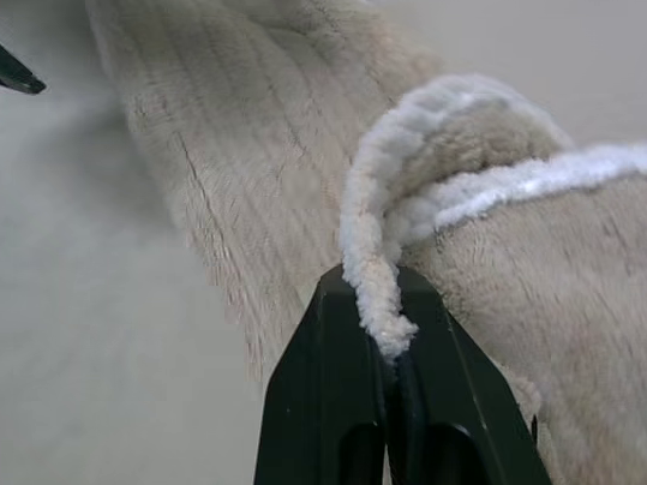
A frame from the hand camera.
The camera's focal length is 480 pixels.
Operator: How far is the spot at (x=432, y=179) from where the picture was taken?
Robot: around 9.5 centimetres
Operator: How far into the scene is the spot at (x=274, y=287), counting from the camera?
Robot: around 10.4 centimetres
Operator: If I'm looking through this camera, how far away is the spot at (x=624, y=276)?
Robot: around 9.1 centimetres
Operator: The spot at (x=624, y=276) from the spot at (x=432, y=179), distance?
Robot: around 4.1 centimetres
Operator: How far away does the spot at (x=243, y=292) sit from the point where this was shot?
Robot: around 10.5 centimetres
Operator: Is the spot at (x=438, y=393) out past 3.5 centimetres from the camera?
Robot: yes
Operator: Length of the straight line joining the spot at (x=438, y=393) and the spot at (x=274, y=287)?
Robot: around 5.0 centimetres
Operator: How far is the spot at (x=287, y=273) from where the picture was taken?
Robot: around 10.4 centimetres
